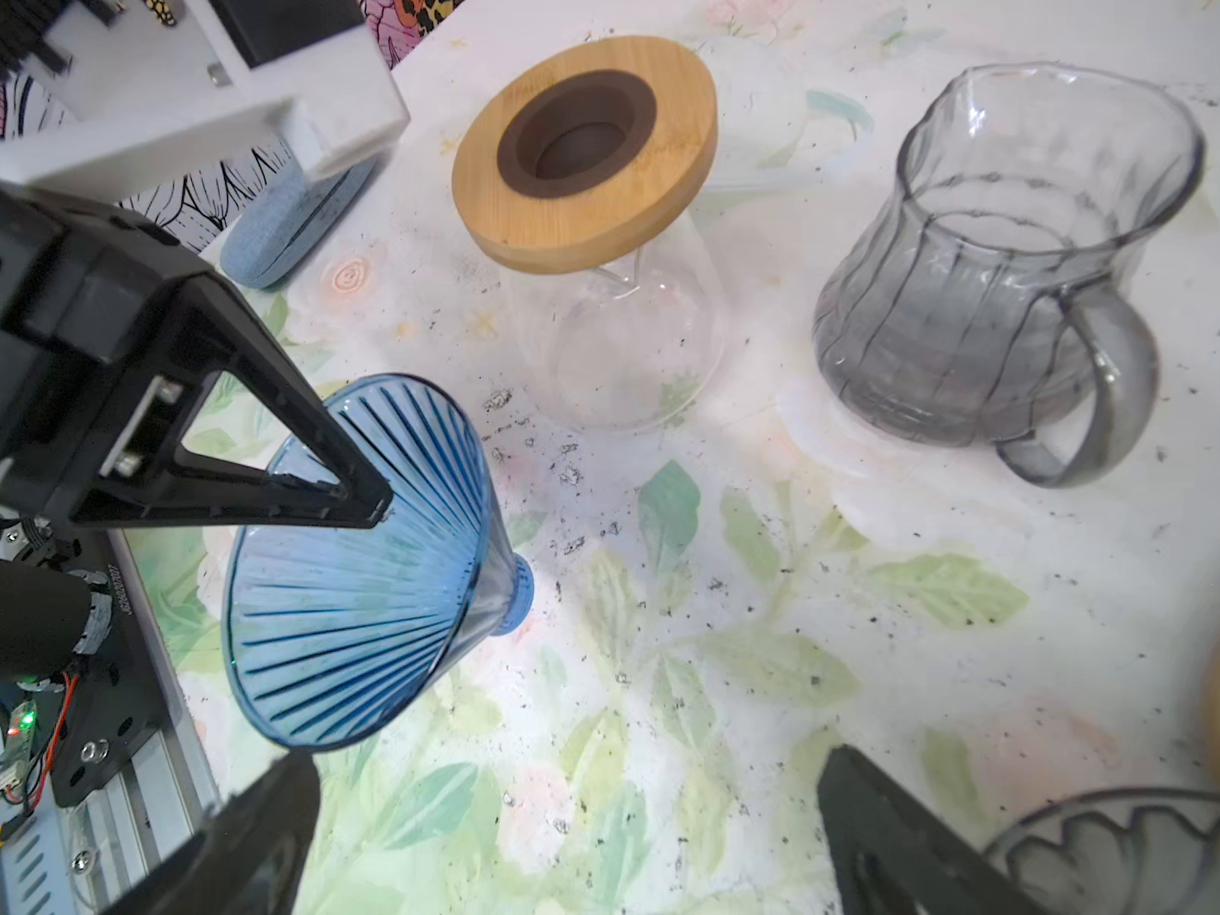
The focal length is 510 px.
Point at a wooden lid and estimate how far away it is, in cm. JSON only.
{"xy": [622, 119], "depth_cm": 19.1}
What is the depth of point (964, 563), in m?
0.208
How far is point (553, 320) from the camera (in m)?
0.319
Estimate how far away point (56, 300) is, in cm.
9.6
